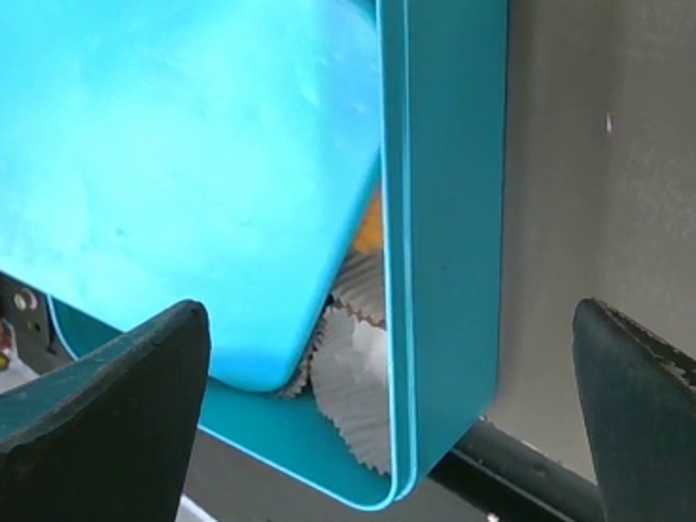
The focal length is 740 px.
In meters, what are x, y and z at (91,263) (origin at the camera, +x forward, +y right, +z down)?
(0.279, -0.093, 0.001)

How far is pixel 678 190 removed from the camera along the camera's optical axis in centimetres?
19.7

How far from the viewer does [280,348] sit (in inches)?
10.83

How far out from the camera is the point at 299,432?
0.922 ft

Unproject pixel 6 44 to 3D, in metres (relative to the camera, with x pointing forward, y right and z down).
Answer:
(0.228, -0.103, -0.066)

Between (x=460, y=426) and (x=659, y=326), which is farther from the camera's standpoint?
(x=460, y=426)

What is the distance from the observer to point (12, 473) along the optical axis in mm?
77

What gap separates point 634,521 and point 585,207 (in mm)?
124

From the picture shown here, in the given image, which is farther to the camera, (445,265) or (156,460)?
(445,265)

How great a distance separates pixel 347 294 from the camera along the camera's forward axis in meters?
0.25

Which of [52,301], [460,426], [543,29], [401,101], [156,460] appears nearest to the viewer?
[156,460]

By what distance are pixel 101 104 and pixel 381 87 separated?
9.9 cm

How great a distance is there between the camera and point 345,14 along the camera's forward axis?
176 millimetres

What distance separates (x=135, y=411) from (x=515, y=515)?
0.699 feet

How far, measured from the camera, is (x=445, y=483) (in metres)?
0.30

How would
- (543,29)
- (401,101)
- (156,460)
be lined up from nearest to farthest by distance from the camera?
(156,460), (401,101), (543,29)

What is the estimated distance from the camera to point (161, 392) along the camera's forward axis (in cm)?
12.2

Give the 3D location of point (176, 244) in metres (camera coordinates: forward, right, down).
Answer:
(0.256, -0.057, -0.006)

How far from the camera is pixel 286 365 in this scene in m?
0.28

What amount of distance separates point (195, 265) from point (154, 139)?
50 mm

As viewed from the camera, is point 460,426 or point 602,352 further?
point 460,426

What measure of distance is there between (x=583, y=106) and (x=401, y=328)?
8.1cm

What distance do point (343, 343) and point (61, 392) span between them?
0.17 m
